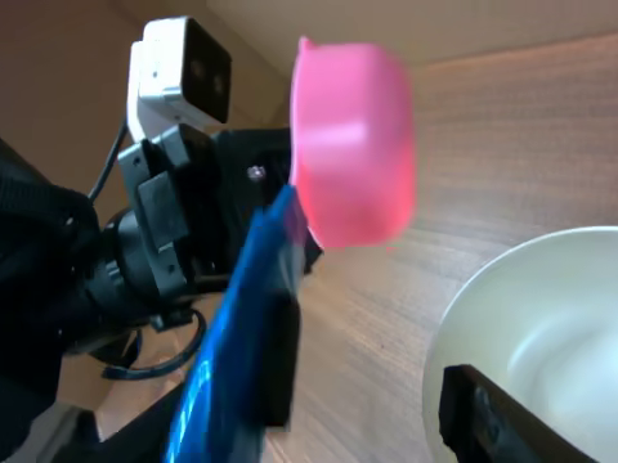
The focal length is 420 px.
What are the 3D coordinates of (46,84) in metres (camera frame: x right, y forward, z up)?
(-0.421, 0.703, 0.238)

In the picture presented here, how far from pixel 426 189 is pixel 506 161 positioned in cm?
9.3

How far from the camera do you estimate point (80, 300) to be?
0.20m

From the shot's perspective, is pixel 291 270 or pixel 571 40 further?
pixel 571 40

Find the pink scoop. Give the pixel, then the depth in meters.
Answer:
(352,143), 0.121 meters

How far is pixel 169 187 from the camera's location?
0.16m

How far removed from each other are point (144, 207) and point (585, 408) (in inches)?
10.08

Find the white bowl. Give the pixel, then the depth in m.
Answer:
(603, 323), 0.235 m

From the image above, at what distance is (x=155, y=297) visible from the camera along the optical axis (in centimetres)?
19.5

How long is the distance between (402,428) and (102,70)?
72.8cm

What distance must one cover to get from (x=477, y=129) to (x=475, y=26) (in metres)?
0.13

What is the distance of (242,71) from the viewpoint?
85.1cm

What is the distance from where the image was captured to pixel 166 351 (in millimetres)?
754

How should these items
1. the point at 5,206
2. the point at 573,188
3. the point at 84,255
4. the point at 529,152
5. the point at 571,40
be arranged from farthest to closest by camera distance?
the point at 571,40
the point at 529,152
the point at 573,188
the point at 84,255
the point at 5,206

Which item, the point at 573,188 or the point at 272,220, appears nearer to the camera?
the point at 272,220

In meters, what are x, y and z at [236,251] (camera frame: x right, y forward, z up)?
(-0.030, 0.178, -0.008)

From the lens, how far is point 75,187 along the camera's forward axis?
75.0 cm

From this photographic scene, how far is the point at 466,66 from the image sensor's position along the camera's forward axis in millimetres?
515

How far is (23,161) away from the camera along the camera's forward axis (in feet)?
0.67
